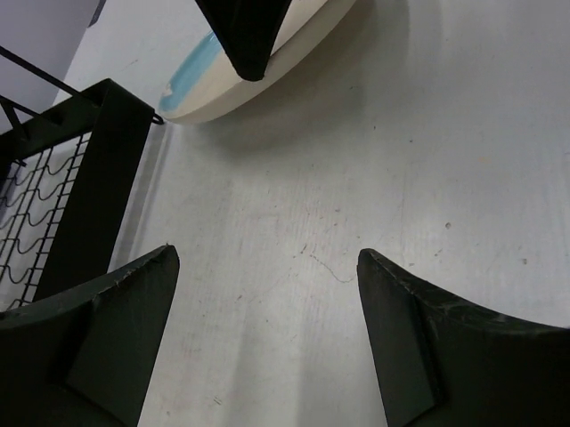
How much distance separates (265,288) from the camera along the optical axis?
23.3cm

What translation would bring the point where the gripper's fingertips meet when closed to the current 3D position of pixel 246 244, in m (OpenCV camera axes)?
(-0.018, 0.003, 0.107)

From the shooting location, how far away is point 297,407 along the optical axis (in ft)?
0.637

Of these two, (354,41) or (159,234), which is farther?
(159,234)

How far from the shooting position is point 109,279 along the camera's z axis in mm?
103

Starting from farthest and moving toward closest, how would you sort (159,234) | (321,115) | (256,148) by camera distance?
(159,234), (256,148), (321,115)

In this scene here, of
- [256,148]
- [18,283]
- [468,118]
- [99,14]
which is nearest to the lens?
[468,118]

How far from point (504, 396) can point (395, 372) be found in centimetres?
4.6

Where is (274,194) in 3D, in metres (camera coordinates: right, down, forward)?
(-0.003, -0.017, 0.259)

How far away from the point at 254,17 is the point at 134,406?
0.574 feet

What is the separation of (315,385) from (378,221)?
3.93 inches

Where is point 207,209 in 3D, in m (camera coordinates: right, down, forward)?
(-0.059, -0.006, 0.292)

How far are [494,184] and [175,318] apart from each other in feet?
0.757

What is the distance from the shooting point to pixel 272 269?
0.775ft

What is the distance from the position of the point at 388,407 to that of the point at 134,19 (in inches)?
24.90

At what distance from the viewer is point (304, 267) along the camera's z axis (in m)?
0.224

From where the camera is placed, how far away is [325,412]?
185 mm

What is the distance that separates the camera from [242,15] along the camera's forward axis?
6.72 inches

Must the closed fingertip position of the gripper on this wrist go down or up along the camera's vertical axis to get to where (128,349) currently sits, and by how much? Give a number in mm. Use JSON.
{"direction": "down", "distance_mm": 22}

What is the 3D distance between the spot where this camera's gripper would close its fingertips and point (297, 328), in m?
0.082

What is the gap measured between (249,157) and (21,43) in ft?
1.958

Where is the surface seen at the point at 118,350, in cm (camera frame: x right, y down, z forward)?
(-4.5, 3.7, 9.7)

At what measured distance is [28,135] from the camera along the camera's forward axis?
0.467 metres

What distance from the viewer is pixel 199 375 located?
0.237 m

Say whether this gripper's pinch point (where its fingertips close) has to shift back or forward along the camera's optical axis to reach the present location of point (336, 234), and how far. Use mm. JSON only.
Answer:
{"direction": "forward", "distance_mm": 70}

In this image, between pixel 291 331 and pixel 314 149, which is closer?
pixel 291 331

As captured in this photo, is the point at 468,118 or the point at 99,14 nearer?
the point at 468,118
